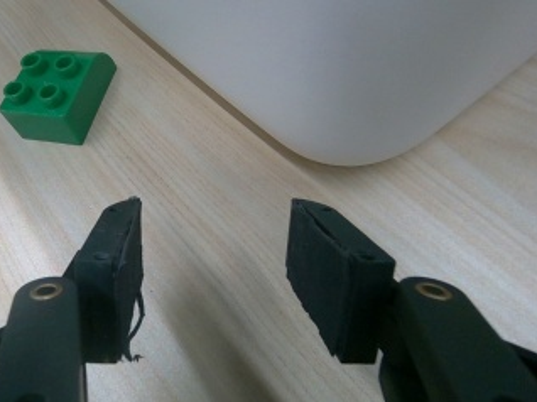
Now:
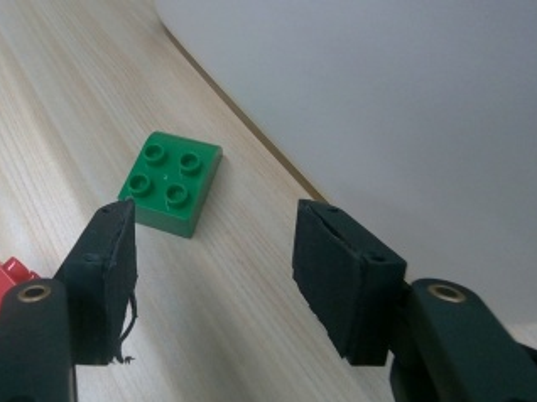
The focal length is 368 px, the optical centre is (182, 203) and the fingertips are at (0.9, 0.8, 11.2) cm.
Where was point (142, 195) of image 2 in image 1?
[20, 100]
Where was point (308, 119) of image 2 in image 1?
out of view
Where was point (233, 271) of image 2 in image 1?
[122, 166]
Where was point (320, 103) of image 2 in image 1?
out of view
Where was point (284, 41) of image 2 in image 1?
out of view
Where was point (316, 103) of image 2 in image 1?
out of view
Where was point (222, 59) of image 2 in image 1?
out of view
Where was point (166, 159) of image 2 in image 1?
[46, 68]
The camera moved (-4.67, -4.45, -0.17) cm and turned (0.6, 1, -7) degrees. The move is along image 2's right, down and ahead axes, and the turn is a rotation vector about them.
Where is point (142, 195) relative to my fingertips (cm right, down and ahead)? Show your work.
In image 1: (20, 100)
Lens distortion: small
Corrected for the turn = (20, 100) rotated by (-0.6, -1, 7) degrees = (26, 84)
Parallax in x = 26 − 142 = -116 px
Pixels from centre = 26 − 182 = -156 px
Depth = (focal length × move right − pixels from centre × move ahead) / parallax = (368 × (-4.67) − (-156) × (-0.17)) / (-116) = (-1718.56 − 26.52) / (-116) = -1745.08 / (-116) = 15.0 cm
Right of the camera = (x − centre x) × depth / focal length = (142 − 182) × 15.0 / 368 = -1.6 cm
Down from the camera = (y − centre y) × depth / focal length = (195 − 203) × 15.0 / 368 = -0.3 cm
Offset = (right, down, depth) − fingertips = (-1.6, -0.3, 15.0) − (0.9, 0.8, 11.2) = (-2.5, -1.1, 3.8) cm
Would the fingertips close on that exact spot? no
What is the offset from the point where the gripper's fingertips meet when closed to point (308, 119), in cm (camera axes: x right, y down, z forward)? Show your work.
In image 1: out of view, so can't triangulate
Estimated depth ≈ 13.4 cm
Right of the camera = (x − centre x) × depth / focal length = (308 − 182) × 13.4 / 368 = 4.6 cm
Down from the camera = (y − centre y) × depth / focal length = (119 − 203) × 13.4 / 368 = -3.1 cm
Offset = (right, down, depth) − fingertips = (4.6, -3.1, 13.4) − (0.9, 0.8, 11.2) = (3.7, -3.9, 2.2) cm
Would the fingertips close on that exact spot? no
